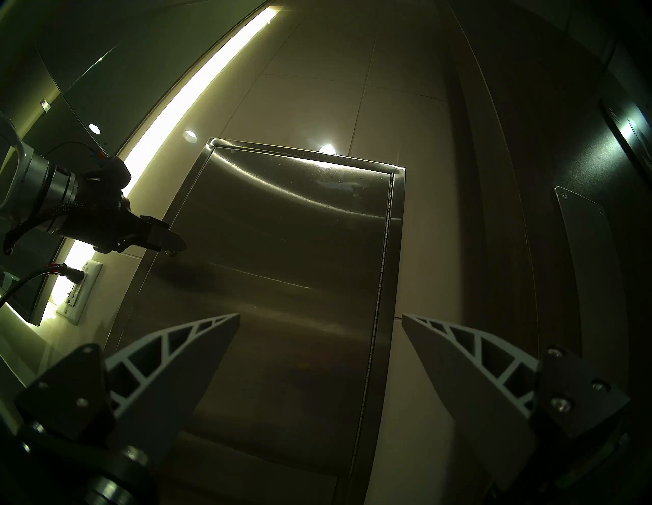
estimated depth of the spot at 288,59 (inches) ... 27.1
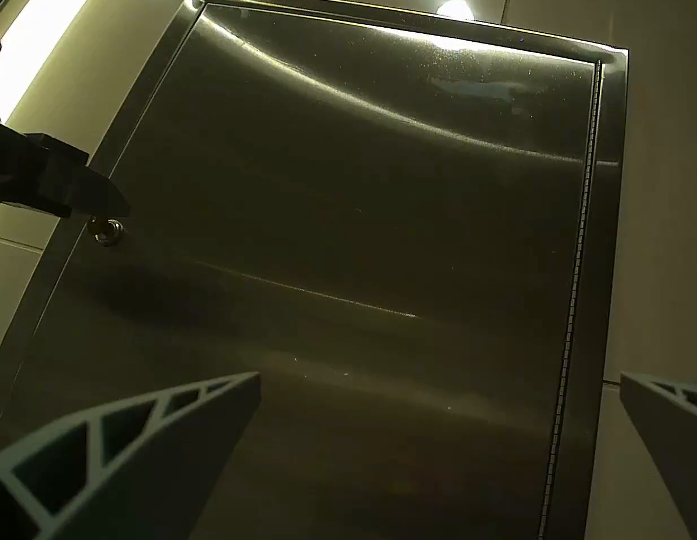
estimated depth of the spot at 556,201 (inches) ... 16.0
